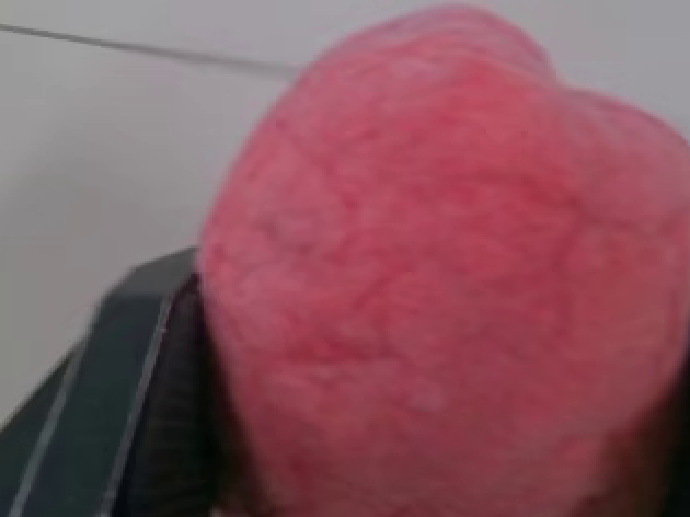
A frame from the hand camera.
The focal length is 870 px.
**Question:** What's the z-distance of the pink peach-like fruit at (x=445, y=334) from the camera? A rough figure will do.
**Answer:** ~64 millimeters

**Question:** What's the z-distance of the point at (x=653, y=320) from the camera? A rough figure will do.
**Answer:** ~68 millimeters

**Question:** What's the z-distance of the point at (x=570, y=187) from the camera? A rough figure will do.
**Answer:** ~66 millimeters

